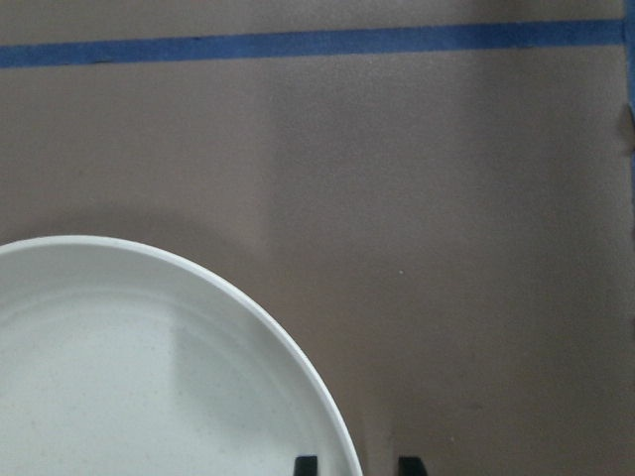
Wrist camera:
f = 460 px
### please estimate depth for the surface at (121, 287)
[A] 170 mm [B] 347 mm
[A] 170 mm

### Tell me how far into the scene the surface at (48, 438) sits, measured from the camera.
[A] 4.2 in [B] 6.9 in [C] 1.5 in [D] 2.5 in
[B] 6.9 in

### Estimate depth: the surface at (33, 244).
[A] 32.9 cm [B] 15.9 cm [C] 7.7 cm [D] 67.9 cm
[B] 15.9 cm

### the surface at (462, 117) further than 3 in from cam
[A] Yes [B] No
[A] Yes

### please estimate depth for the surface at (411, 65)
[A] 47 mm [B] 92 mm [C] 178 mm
[C] 178 mm

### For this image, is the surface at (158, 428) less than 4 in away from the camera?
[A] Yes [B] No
[B] No

